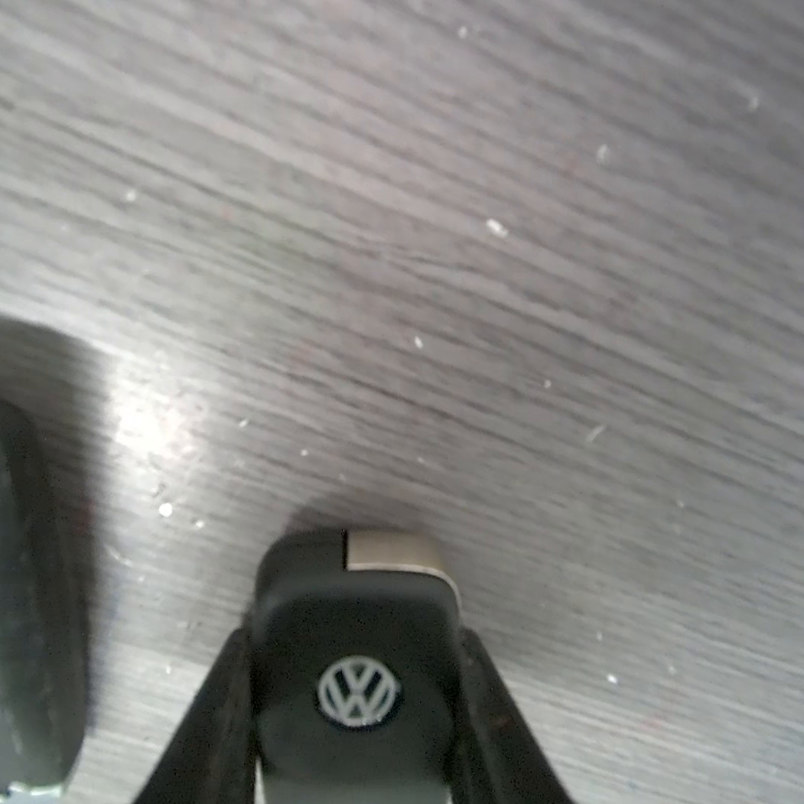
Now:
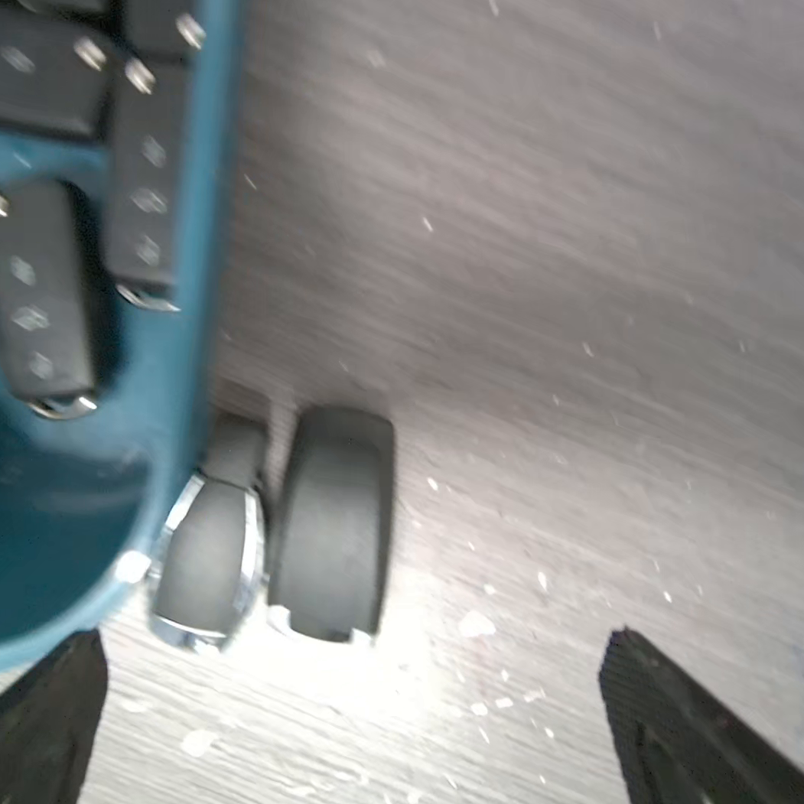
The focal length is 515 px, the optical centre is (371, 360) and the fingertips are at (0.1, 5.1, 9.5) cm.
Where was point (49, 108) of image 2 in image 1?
out of view
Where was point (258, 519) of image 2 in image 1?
out of view
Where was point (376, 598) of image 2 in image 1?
[25, 711]
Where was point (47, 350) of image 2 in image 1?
out of view
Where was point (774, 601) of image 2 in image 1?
[799, 678]
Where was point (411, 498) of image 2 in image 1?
[129, 534]
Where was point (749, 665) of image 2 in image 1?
[732, 763]
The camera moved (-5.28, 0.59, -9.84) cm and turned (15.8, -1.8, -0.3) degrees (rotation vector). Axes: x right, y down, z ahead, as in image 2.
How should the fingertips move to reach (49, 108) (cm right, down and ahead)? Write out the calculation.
Same point in image 1: out of view, so can't triangulate
Depth ~ 15.0 cm
Right of the camera ~ -9.4 cm
Down from the camera ~ -6.9 cm
From the fingertips = (right, down, depth) - fingertips = (-9.4, -6.9, 15.0) - (0.1, 5.1, 9.5) = (-9.5, -12.0, 5.5) cm
Would closing now pinch that exact spot? no
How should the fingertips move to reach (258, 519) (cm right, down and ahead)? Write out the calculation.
Same point in image 1: out of view, so can't triangulate
Depth ~ 16.3 cm
Right of the camera ~ -3.6 cm
Down from the camera ~ 4.7 cm
From the fingertips = (right, down, depth) - fingertips = (-3.6, 4.7, 16.3) - (0.1, 5.1, 9.5) = (-3.7, -0.4, 6.8) cm
Would closing now pinch that exact spot? no
